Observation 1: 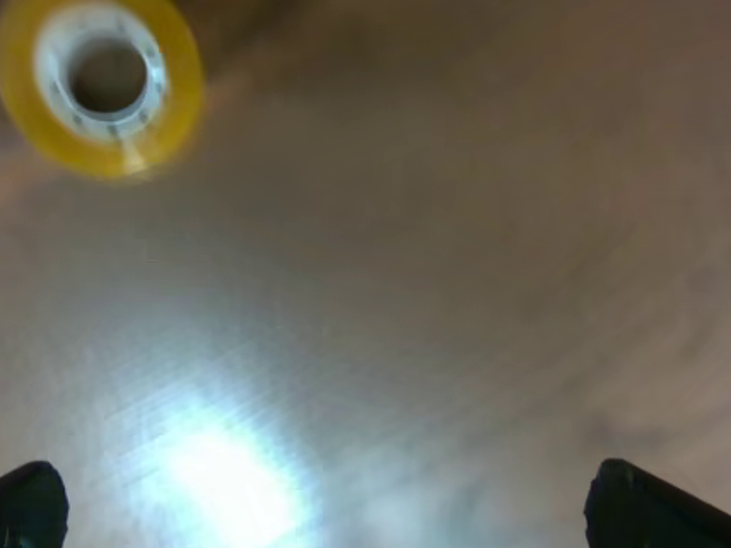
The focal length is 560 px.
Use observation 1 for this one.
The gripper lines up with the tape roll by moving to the left.
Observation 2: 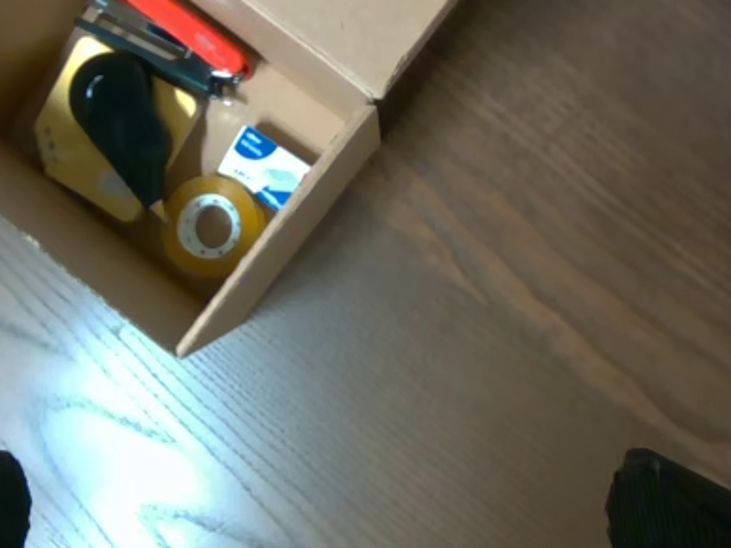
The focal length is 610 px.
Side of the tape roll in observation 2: left.
